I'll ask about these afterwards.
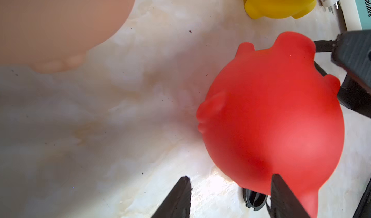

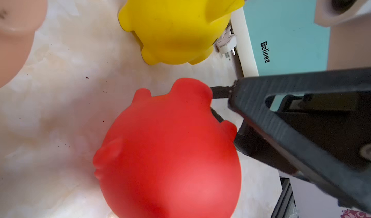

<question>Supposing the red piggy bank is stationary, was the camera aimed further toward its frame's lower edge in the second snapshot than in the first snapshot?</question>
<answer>no</answer>
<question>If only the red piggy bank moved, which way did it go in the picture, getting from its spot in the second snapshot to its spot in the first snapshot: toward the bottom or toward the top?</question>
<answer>toward the top</answer>
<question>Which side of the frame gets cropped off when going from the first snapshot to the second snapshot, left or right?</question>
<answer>left</answer>
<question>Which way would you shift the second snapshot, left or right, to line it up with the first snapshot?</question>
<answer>right</answer>
